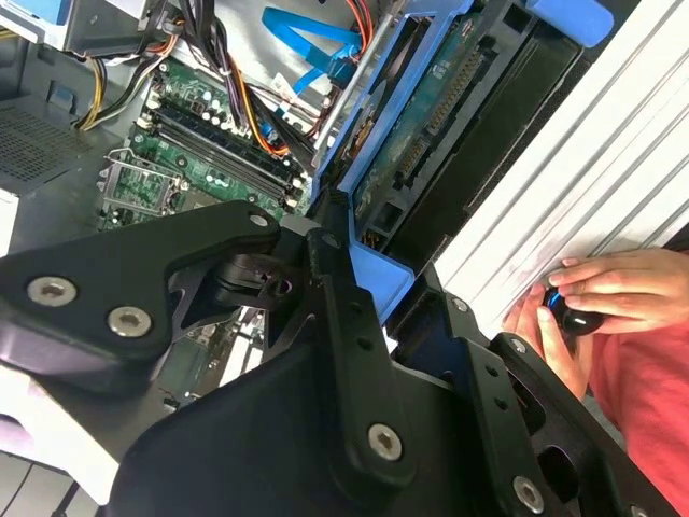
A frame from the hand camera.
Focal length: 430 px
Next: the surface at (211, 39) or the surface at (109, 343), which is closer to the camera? the surface at (109, 343)
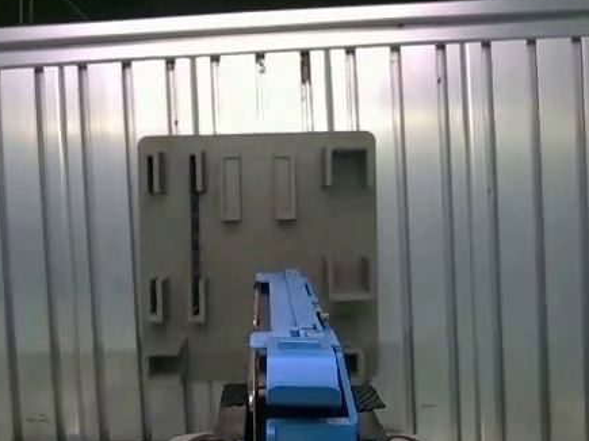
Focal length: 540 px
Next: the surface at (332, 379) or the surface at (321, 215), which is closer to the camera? the surface at (332, 379)
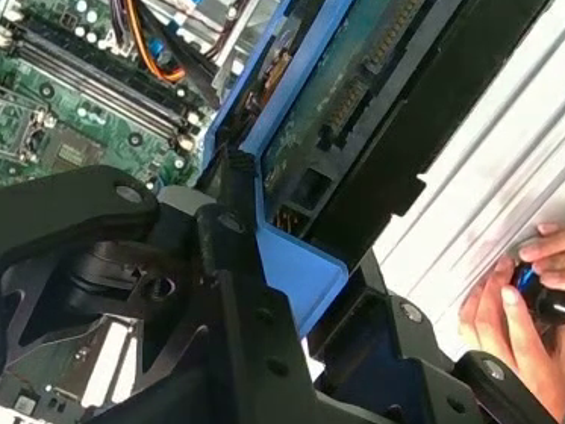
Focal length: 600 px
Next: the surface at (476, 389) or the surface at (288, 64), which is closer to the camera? the surface at (476, 389)
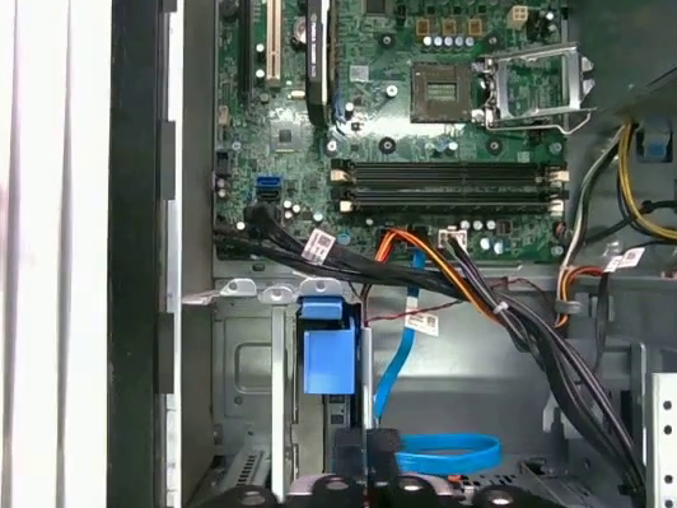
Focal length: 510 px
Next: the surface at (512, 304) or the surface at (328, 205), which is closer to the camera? the surface at (512, 304)
